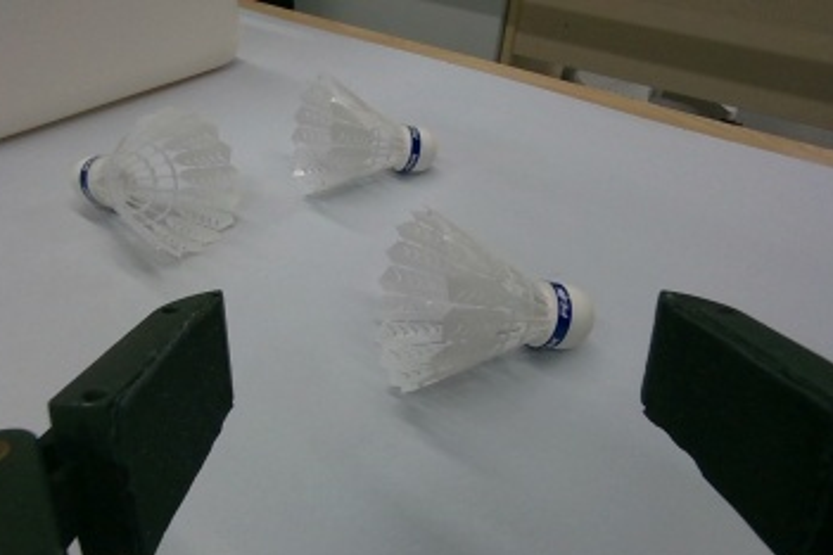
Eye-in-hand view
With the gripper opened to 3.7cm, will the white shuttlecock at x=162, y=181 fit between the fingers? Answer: Nope.
